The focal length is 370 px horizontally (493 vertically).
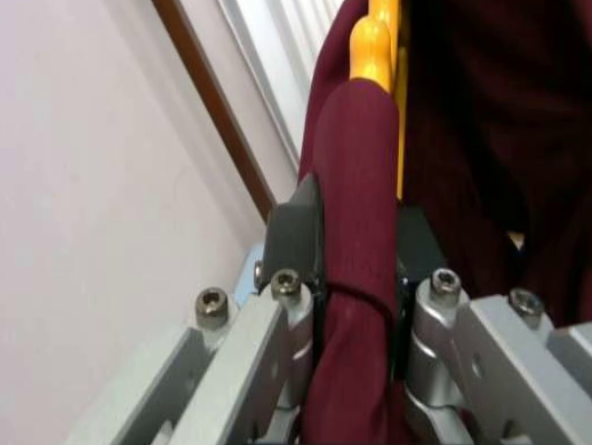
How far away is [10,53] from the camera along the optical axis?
1.769ft

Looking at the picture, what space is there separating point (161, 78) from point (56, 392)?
546 mm

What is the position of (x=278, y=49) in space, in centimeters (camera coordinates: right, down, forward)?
(-5.3, -40.7, 115.0)

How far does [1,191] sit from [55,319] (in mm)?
147

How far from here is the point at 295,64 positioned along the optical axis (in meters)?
1.155

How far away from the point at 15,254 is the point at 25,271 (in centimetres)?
2.1

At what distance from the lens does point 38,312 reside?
50.9cm

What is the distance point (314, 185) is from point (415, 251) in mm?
36

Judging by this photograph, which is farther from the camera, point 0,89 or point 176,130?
point 176,130

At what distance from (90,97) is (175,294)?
31.8 centimetres

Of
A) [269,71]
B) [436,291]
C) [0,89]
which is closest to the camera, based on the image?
[436,291]

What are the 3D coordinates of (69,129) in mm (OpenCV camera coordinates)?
(-370, -114, 606)

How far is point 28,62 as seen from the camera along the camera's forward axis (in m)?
0.561

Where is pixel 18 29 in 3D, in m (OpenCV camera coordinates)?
(-0.419, -0.219, 0.557)

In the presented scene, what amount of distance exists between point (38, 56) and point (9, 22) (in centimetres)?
4.7

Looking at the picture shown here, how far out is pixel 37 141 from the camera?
552 mm

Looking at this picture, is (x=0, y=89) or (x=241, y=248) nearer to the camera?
(x=0, y=89)

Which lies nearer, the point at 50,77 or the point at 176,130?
the point at 50,77

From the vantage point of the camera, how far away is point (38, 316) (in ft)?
1.666

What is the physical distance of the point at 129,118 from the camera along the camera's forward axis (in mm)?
738

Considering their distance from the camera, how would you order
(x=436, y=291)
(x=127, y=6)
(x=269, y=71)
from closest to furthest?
1. (x=436, y=291)
2. (x=127, y=6)
3. (x=269, y=71)

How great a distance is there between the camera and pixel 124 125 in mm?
721

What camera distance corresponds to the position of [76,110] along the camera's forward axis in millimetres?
625
